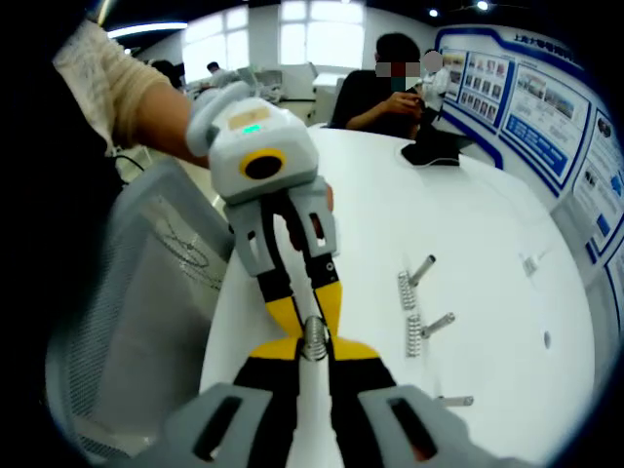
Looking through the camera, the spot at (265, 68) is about 3.149 m away.
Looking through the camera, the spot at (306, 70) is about 3.227 m away.
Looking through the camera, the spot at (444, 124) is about 2.814 m away.
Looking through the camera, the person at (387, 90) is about 0.717 m away.
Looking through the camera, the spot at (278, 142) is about 0.102 m away.
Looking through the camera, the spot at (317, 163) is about 0.138 m away.
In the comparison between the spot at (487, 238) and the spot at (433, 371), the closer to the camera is the spot at (433, 371).
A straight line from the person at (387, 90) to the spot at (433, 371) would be 1.029 m long.
